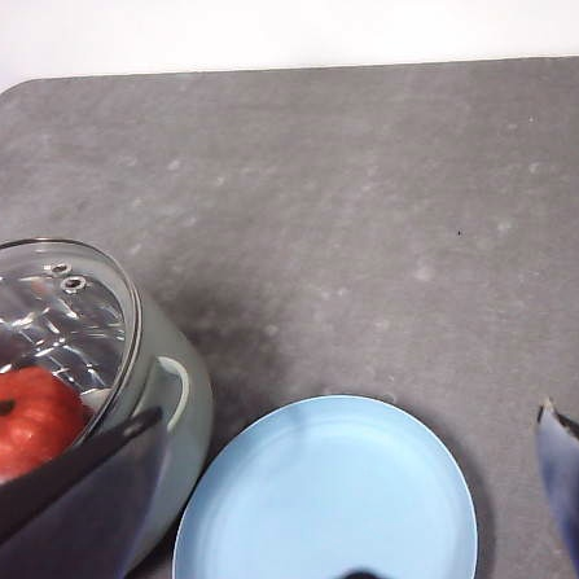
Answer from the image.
1. Are my finger tips less than 0.2 meters off from the ribbed orange pumpkin? Format: JSON
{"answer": false}
